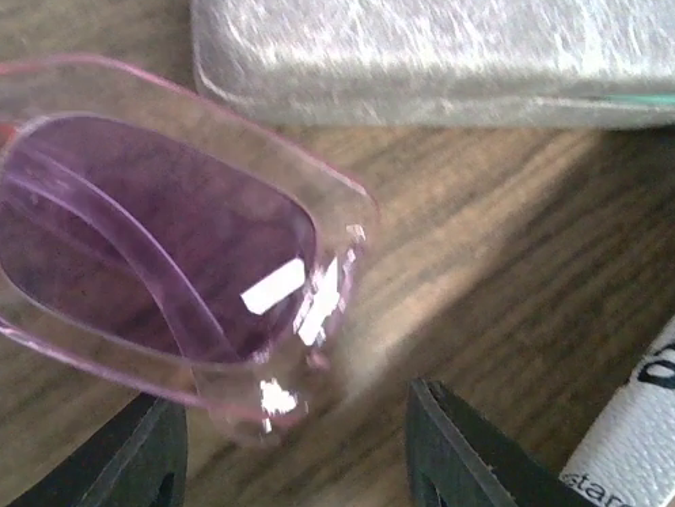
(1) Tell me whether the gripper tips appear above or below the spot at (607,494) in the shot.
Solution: above
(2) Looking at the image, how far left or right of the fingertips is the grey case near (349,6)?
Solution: 0.8 cm to the right
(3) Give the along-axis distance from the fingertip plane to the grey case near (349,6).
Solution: 1.6 cm
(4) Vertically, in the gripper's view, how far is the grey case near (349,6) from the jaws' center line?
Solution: 6.7 cm up
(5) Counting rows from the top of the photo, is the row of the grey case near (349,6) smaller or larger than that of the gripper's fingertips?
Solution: smaller
